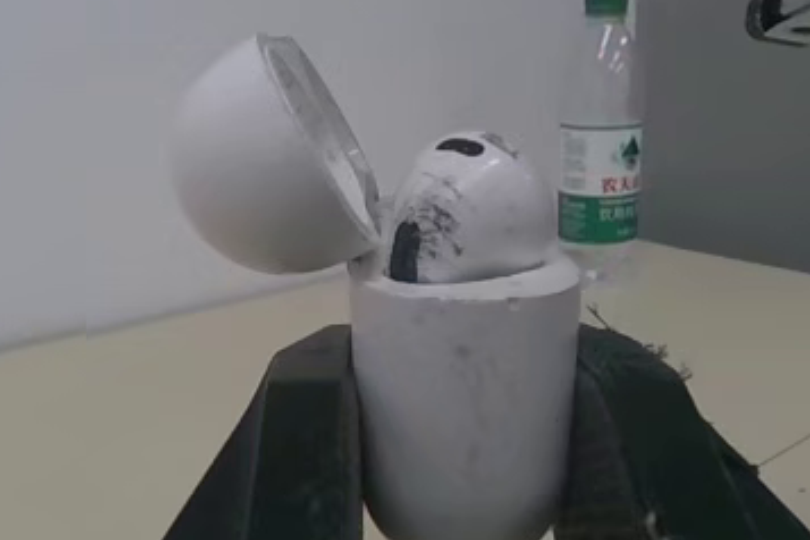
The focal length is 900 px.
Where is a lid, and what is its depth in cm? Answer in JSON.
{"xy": [271, 157], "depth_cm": 7.4}
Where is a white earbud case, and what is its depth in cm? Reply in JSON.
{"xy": [463, 414], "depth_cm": 7.5}
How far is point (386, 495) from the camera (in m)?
0.08
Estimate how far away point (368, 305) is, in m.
0.08
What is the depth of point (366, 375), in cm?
8.0
